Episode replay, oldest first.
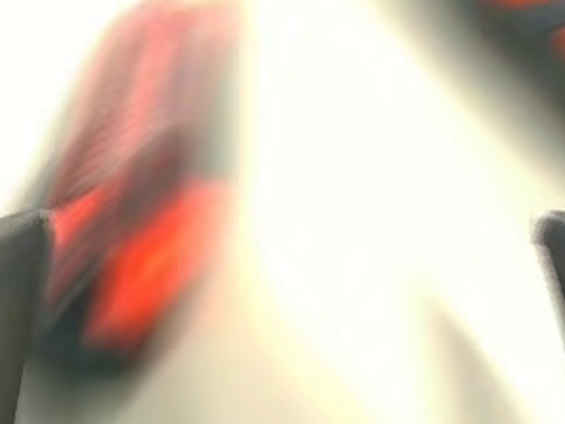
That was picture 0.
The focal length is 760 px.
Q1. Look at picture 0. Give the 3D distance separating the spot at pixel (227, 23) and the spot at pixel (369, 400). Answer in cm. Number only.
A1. 11.4

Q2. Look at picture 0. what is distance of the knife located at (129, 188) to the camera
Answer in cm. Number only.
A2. 14.8

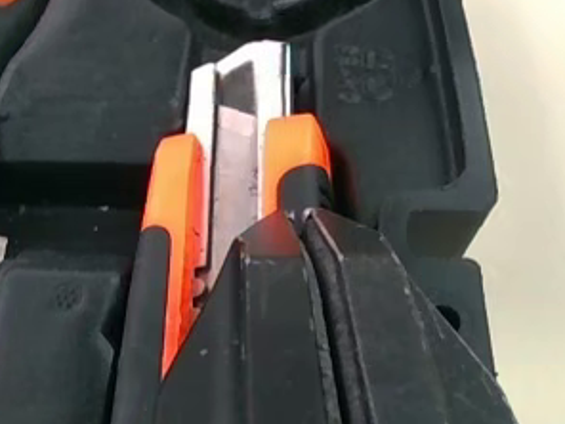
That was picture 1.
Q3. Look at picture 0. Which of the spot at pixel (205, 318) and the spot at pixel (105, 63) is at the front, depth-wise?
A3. spot at pixel (205, 318)

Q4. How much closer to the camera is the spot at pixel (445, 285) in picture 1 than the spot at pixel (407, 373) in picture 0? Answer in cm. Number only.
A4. 3.3

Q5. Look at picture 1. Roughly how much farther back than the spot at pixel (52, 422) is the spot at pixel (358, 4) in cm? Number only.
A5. 5.2

